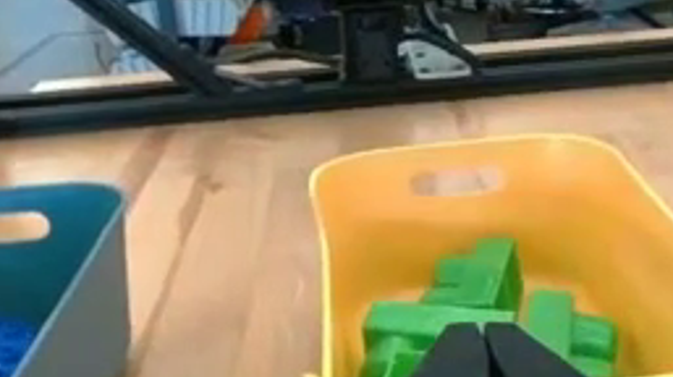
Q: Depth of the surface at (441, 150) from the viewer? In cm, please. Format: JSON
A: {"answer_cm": 40.9}
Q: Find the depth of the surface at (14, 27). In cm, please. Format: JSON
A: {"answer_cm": 468.2}
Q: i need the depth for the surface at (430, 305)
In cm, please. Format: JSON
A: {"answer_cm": 36.1}
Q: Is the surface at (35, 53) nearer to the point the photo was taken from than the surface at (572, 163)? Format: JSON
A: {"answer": false}
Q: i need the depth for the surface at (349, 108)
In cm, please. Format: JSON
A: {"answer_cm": 73.3}
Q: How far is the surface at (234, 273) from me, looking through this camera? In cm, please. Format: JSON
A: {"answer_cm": 47.6}
